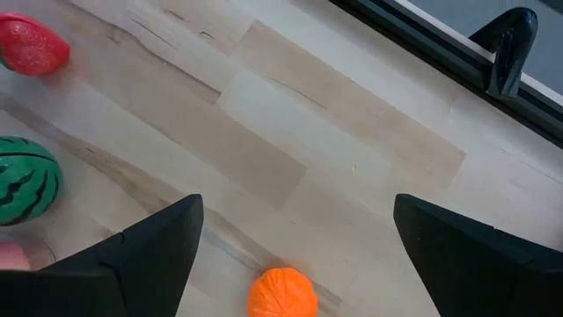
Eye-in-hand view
Query: Should the gripper head left in the camera's view if it wants to get sideways closer to the striped melon?
Result: yes
Query: Knock the striped melon into the orange pumpkin: which way does the orange pumpkin go on camera, left or right?
Result: right
Query: In standard image pixel coordinates, would the check x(the orange pumpkin) > x(the red strawberry at column 33, row 49) pass?
Result: yes
Query: To bring the red strawberry at column 33, row 49 and the gripper together by moving only the gripper, which way should it go in the camera view: left or right?
Result: left
